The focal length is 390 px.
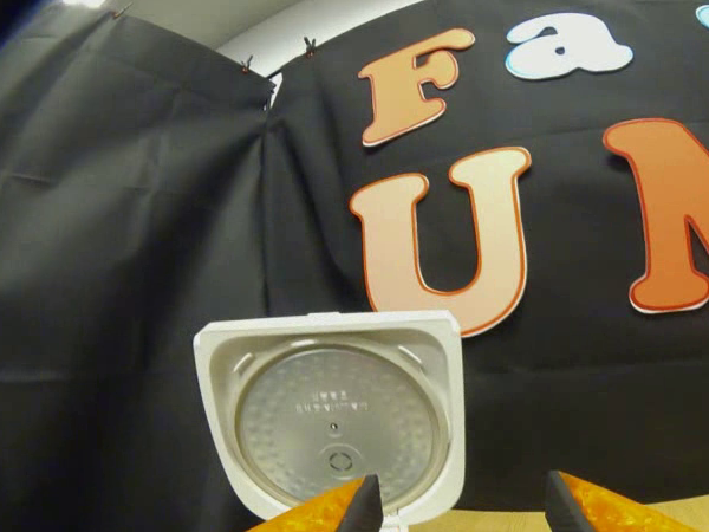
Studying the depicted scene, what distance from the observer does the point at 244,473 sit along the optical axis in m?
0.323

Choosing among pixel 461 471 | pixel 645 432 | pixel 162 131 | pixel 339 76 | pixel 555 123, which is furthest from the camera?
pixel 339 76

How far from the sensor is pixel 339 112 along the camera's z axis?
2.903 ft

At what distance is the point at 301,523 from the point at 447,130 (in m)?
0.688

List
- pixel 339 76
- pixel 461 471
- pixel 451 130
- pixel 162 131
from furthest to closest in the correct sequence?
pixel 339 76 → pixel 162 131 → pixel 451 130 → pixel 461 471

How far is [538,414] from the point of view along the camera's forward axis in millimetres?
469

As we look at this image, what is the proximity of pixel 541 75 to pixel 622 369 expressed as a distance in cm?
58.2

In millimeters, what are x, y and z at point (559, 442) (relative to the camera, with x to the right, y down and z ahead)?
(299, 304, 450)

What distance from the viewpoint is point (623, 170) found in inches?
16.40

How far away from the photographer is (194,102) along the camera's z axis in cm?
91.9

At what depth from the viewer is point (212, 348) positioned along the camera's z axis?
0.324 metres

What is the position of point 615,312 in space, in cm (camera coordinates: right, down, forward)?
(34.0, 6.3, 40.9)

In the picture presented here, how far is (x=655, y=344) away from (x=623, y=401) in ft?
0.350

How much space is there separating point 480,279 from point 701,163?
390 mm

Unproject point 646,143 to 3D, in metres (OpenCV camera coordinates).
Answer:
(0.390, -0.218, 0.392)

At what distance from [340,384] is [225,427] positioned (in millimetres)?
130

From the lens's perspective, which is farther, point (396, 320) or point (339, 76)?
point (339, 76)

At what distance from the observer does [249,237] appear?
36.78 inches

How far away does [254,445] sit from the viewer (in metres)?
0.328

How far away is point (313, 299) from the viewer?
84.6 cm

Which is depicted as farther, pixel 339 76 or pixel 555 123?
pixel 339 76

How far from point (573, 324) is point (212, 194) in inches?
33.03

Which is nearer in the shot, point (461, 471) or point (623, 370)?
point (461, 471)
